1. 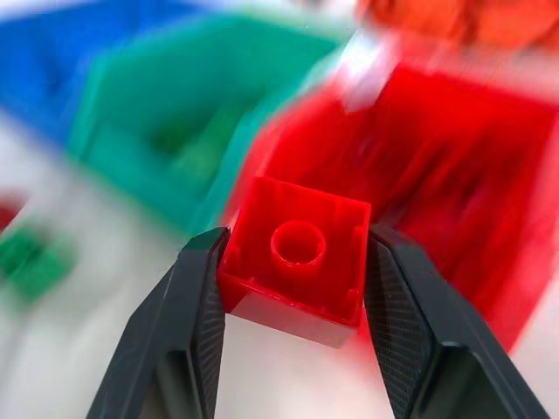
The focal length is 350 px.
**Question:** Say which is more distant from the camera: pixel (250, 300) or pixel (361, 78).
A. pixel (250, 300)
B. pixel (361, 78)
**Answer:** B

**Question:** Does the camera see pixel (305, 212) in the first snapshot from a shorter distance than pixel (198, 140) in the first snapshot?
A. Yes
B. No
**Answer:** A

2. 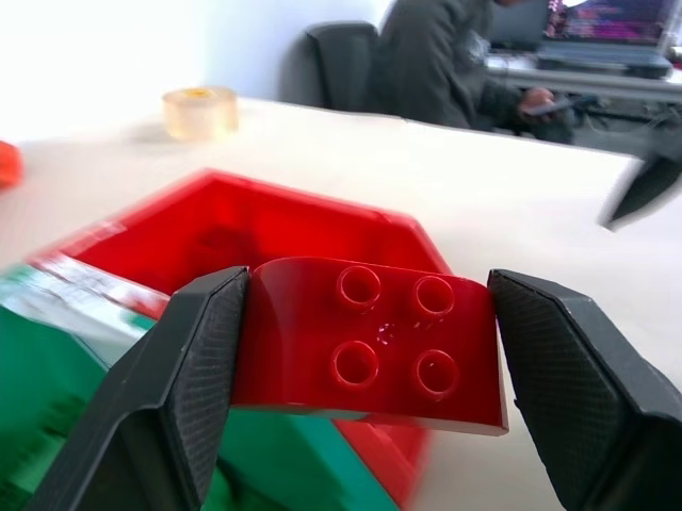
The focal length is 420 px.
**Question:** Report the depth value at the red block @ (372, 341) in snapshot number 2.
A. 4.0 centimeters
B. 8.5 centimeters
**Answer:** B

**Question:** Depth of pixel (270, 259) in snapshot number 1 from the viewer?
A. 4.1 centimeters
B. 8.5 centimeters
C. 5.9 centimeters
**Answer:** B

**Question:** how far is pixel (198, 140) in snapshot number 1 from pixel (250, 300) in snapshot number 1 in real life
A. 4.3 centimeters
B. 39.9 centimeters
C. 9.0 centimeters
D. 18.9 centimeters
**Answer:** D

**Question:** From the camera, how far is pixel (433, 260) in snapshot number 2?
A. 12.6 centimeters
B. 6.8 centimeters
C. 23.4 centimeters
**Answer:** C

